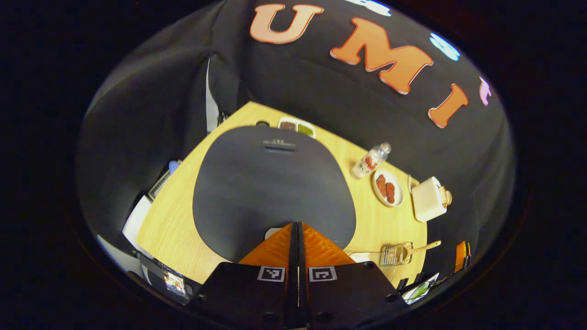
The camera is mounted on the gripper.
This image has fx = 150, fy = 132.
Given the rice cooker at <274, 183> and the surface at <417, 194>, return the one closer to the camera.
The rice cooker at <274, 183> is closer to the camera.
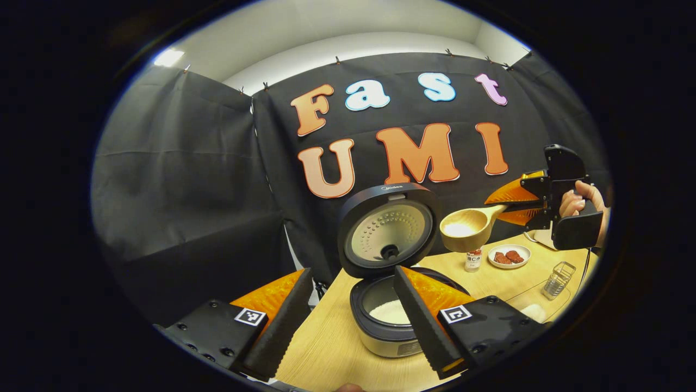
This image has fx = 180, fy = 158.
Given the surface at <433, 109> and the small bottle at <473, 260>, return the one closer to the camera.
The small bottle at <473, 260> is closer to the camera.
